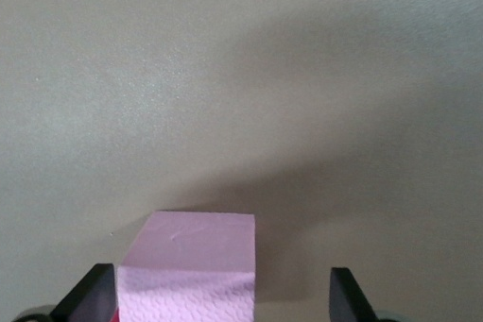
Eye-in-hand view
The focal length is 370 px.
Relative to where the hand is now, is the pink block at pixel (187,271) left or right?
Should be left.

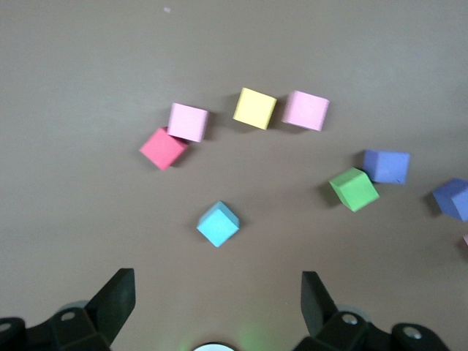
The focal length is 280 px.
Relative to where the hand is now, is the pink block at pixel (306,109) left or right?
Should be right.

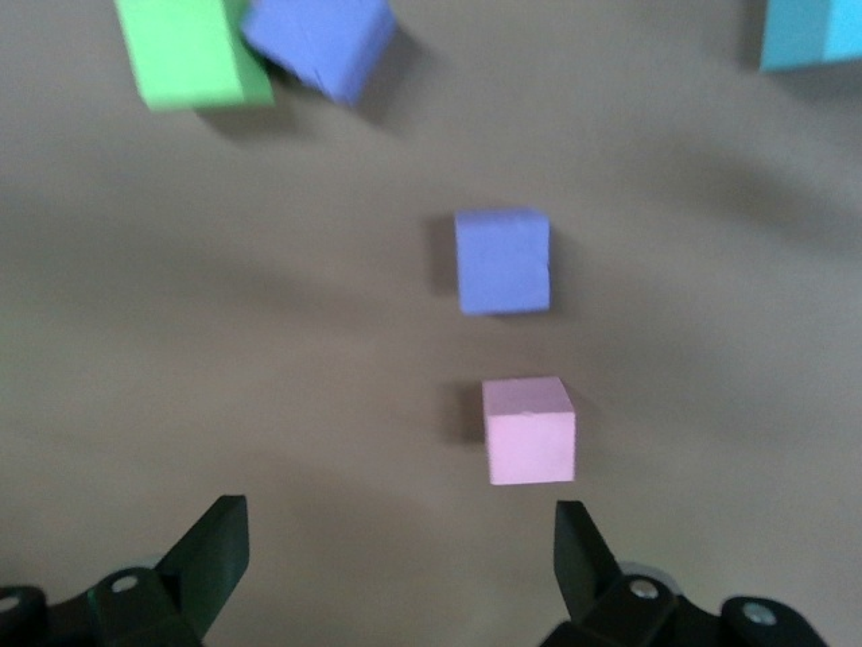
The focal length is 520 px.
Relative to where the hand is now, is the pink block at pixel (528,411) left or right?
Should be right.

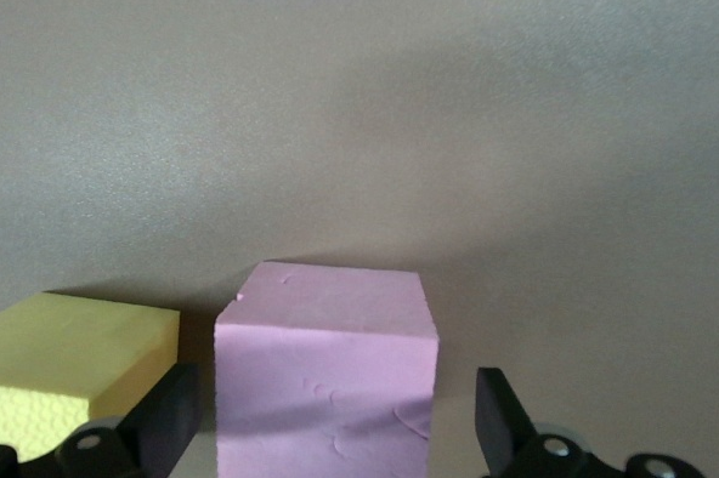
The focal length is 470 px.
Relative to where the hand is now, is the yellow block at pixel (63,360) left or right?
Should be left.

